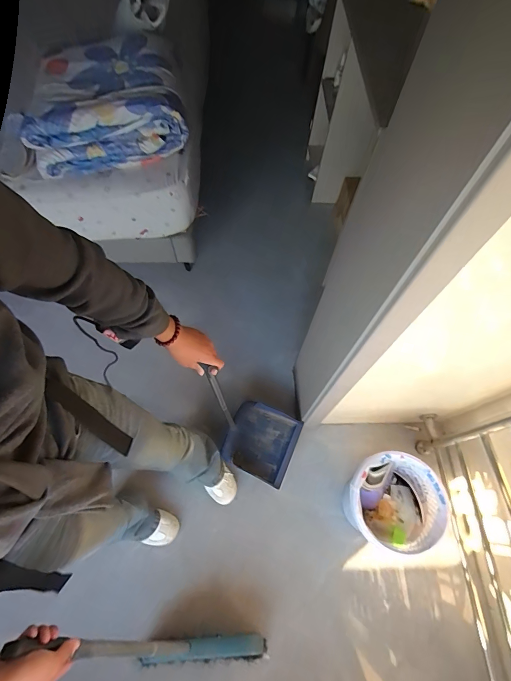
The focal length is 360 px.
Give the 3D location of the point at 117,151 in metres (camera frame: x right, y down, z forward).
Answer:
(-0.454, -0.624, 1.168)

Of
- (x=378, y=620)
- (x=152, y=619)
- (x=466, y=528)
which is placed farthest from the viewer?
(x=378, y=620)

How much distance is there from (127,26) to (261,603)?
201.2 cm

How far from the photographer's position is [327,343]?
142.7 cm

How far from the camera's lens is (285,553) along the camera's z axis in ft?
3.917

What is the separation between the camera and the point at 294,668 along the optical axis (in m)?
1.056

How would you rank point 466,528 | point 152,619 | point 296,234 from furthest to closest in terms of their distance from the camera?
1. point 296,234
2. point 466,528
3. point 152,619

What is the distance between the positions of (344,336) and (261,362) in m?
0.363

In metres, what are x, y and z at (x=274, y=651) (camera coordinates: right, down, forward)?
(0.058, 0.948, 1.080)

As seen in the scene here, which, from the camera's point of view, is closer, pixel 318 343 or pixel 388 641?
pixel 318 343

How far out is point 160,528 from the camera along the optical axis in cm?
111.6

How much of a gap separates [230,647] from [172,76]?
1784mm

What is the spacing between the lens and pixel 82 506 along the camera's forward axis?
0.418 m

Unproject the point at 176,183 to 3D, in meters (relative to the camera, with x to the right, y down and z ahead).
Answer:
(-0.273, -0.538, 1.217)

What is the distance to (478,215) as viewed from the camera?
1.327 ft

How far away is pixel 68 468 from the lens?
40.4 cm

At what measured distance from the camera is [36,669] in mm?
428

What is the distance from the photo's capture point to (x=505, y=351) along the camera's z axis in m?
0.963

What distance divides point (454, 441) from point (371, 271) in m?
0.712

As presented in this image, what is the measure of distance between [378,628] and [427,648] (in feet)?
0.818

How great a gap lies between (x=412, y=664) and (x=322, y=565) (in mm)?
1172

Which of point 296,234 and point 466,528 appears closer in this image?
point 466,528
